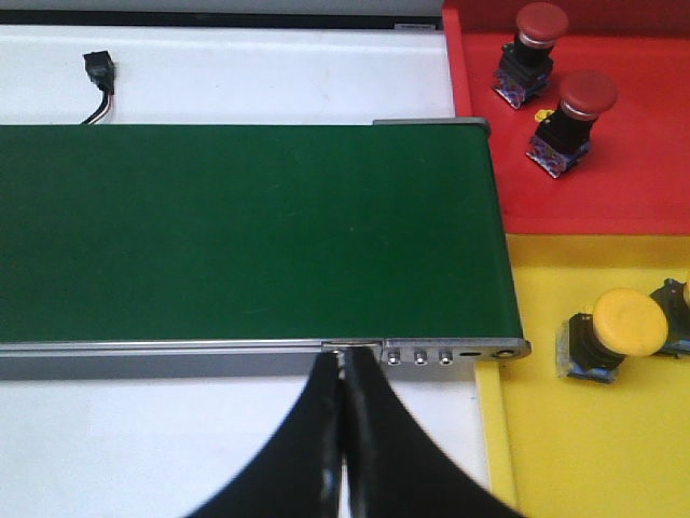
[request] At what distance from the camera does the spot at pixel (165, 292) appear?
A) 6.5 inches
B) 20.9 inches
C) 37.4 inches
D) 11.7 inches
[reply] D)
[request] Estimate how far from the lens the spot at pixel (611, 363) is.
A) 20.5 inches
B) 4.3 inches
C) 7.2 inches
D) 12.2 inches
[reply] D)
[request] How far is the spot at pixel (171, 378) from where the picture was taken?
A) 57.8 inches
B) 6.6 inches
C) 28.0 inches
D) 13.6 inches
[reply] D)
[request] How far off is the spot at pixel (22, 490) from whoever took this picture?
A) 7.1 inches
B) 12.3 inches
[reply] B)
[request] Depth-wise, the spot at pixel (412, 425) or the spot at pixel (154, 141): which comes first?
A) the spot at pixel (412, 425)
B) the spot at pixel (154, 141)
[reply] A)
